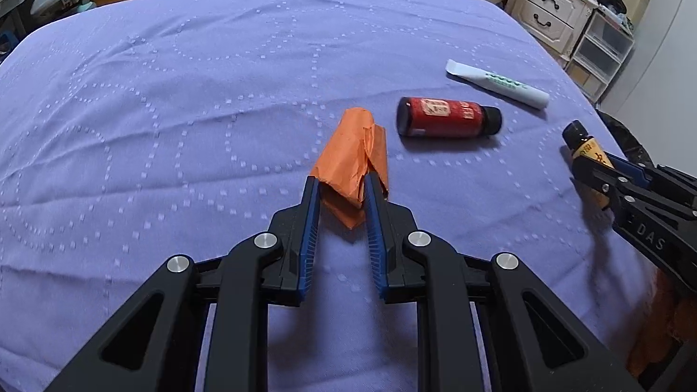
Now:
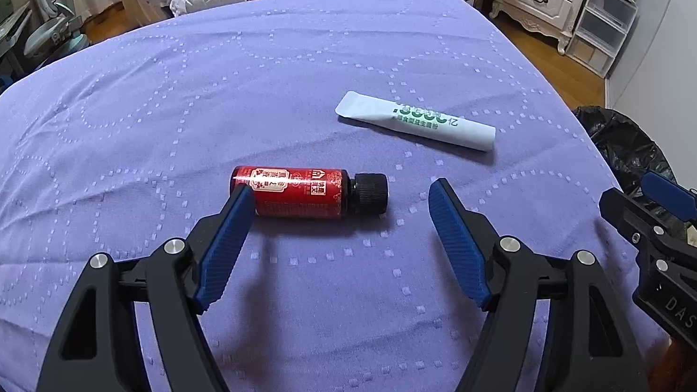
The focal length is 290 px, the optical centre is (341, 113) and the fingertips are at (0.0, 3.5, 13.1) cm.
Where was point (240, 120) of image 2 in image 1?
[373, 67]
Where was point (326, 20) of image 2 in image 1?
[411, 7]
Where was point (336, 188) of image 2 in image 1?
[479, 114]
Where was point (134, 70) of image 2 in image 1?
[234, 17]
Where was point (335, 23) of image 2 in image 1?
[419, 11]
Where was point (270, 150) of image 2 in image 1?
[408, 89]
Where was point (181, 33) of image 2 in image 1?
out of view
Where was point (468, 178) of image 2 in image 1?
[534, 124]
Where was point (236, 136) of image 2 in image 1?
[373, 77]
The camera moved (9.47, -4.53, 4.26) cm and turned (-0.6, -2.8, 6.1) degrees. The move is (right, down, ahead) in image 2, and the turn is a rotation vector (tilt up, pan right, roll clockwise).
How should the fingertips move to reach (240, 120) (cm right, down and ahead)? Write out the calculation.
Same point in image 1: (373, 67)
Lens distortion: small
Corrected for the turn = (373, 67) rotated by (0.6, 2.8, -6.1) degrees = (382, 60)
Shift in x = 382 − 240 = 142 px
Pixels from centre = 382 − 341 = 41 px
Depth = (focal length × move right − pixels from centre × move ahead) ÷ shift = (290 × 9.47 − 41 × 4.26) ÷ 142 = (2746.3 − 174.66) ÷ 142 = 2571.64 ÷ 142 = 18.1 cm
Right of the camera ≈ -6.6 cm
Down from the camera ≈ 0.5 cm
Offset = (right, down, depth) − fingertips = (-6.6, 0.5, 18.1) − (0.0, 3.5, 13.1) = (-6.6, -3.0, 5.0) cm
Between the fingers? no
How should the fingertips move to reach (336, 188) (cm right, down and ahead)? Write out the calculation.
Same point in image 1: (479, 114)
Lens distortion: too large to triangulate
Depth ≈ 12.1 cm
Right of the camera = (x − centre x) × depth ÷ focal length = (336 − 341) × 12.1 ÷ 290 = -0.2 cm
Down from the camera = (y − centre y) × depth ÷ focal length = (188 − 113) × 12.1 ÷ 290 = 3.1 cm
Offset = (right, down, depth) − fingertips = (-0.2, 3.1, 12.1) − (0.0, 3.5, 13.1) = (-0.2, -0.4, -1.0) cm
Between the fingers? yes
